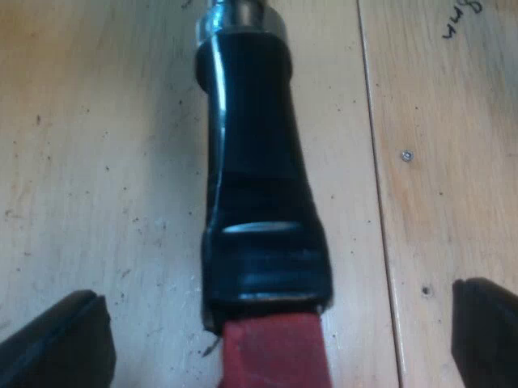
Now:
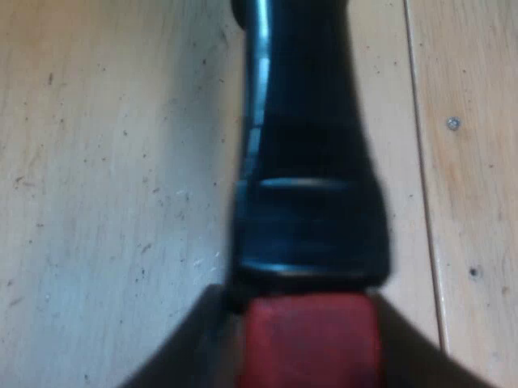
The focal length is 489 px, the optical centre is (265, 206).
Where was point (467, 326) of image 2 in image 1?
[420, 341]
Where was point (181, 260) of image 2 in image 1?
[158, 284]
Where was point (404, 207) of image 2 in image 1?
[362, 232]
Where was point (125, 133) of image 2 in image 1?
[107, 168]
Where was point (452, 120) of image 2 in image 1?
[405, 152]
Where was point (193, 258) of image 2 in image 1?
[169, 282]
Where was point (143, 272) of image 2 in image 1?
[122, 295]
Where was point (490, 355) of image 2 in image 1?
[442, 366]
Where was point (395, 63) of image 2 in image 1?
[354, 101]
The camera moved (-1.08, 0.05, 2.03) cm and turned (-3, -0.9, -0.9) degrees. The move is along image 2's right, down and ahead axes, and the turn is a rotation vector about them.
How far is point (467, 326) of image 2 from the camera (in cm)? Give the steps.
In image 1: (420, 341)
Lens distortion: small
With the camera's turn undone = (420, 341) rotated by (3, 0.9, 0.9) degrees = (424, 317)
Disparity in x = 424 - 467 = -43 px
Pixels from centre = 424 - 265 = 159 px
Depth = (focal length · move right - pixels from centre · move ahead) / disparity = (489 · (-1.08) - 159 · 2.03) / (-43) = (-528.12 - 322.77) / (-43) = -850.89 / (-43) = 19.8 cm
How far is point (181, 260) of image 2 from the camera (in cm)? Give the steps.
In image 1: (158, 284)
Lens distortion: small
With the camera's turn undone = (158, 284) rotated by (3, 0.9, 0.9) degrees = (166, 256)
Disparity in x = 166 - 181 = -15 px
Pixels from centre = 166 - 265 = -99 px
Depth = (focal length · move right - pixels from centre · move ahead) / disparity = (489 · (-1.08) - (-99) · 2.03) / (-15) = (-528.12 - (-200.97)) / (-15) = -327.15 / (-15) = 21.8 cm
